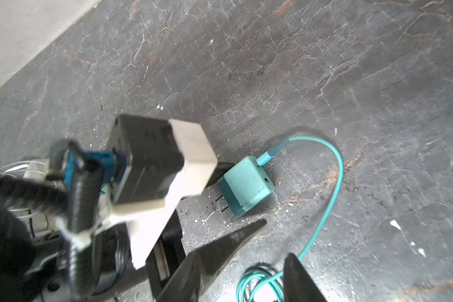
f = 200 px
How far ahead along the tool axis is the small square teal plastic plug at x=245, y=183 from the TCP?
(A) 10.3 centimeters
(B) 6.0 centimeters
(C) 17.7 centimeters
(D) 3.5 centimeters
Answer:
A
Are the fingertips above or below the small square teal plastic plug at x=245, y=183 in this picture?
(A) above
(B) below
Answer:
B
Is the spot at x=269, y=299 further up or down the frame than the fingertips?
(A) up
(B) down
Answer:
B
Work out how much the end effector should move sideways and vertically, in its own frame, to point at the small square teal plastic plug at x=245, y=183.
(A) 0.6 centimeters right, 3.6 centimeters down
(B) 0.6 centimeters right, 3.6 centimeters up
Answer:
A
